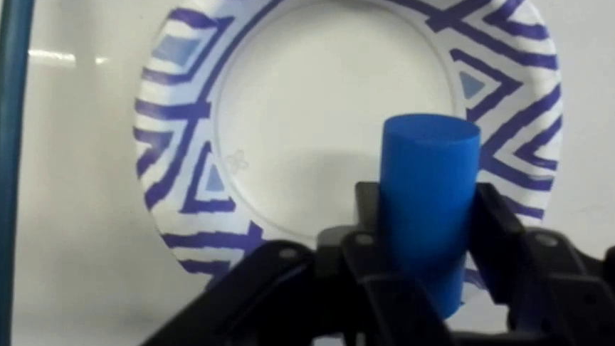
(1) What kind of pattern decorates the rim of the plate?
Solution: The rim has a geometric pattern of purple-blue angular lines and zigzags on white.
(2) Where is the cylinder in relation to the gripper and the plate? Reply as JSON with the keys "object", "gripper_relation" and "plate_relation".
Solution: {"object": "cylinder", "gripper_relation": "held between the gripper's fingers", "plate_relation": "above the plate, partly covering its rim from view"}
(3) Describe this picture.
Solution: A black gripper holds a blue cylinder over a white plate with a purple-blue patterned rim, which sits on a whitish surface.
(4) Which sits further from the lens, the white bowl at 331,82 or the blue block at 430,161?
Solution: The white bowl.
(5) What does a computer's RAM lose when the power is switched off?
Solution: The data stored in it
